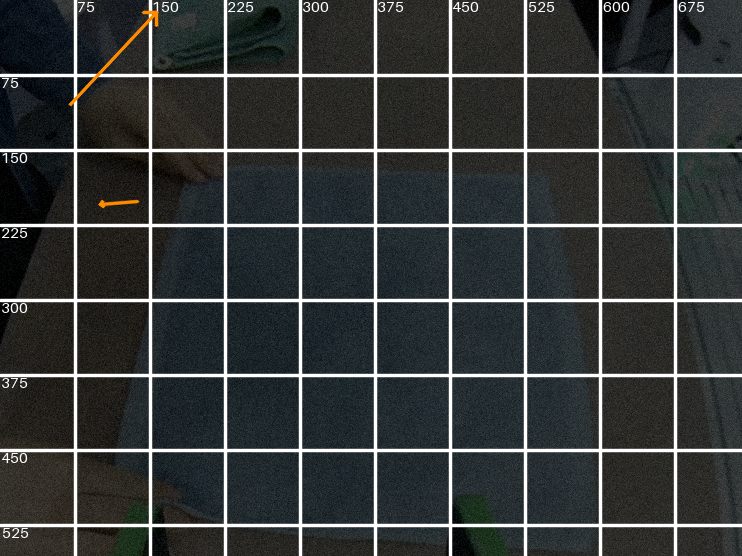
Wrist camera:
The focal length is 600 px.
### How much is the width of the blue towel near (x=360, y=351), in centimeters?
around 35.3cm

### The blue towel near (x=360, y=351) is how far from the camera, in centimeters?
around 45.7cm

